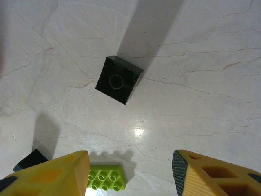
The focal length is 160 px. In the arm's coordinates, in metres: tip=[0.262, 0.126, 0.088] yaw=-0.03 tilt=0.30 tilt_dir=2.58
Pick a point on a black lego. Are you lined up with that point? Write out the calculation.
Black lego: pixel (119, 80)
Where the gripper would land: (150, 110)
Gap right in the image ≈ -0.024 m
Gap up in the image ≈ 0.035 m
Image right, in the arm's axes = (cos(yaw), sin(yaw)) = (cos(-0.03), sin(-0.03)) = (1.000, -0.030)
Image up, in the arm's axes = (-sin(yaw), cos(yaw)) = (0.030, 1.000)
Move = gap right · image right + gap up · image up = -0.024 · (1.000, -0.030) + 0.035 · (0.030, 1.000) = (-0.023, 0.036) m
New position = tip + move = (0.262, 0.126) + (-0.023, 0.036) = (0.239, 0.162) m
Distance to move = √((-0.023)² + 0.036²) = 0.043 m
Lined up (within 0.02 m)? 0.043 ≥ 0.02, so no
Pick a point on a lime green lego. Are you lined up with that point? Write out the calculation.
Lime green lego: pixel (105, 177)
Where the gripper would land: (150, 110)
Gap right in the image ≈ -0.052 m
Gap up in the image ≈ -0.094 m
Image right, in the arm's axes = (cos(yaw), sin(yaw)) = (cos(-0.03), sin(-0.03)) = (1.000, -0.030)
Image up, in the arm's axes = (-sin(yaw), cos(yaw)) = (0.030, 1.000)
Move = gap right · image right + gap up · image up = -0.052 · (1.000, -0.030) + (-0.094) · (0.030, 1.000) = (-0.055, -0.092) m
New position = tip + move = (0.262, 0.126) + (-0.055, -0.092) = (0.207, 0.034) m
Distance to move = √((-0.055)² + (-0.092)²) = 0.107 m
Lined up (within 0.02 m)? 0.107 ≥ 0.02, so no
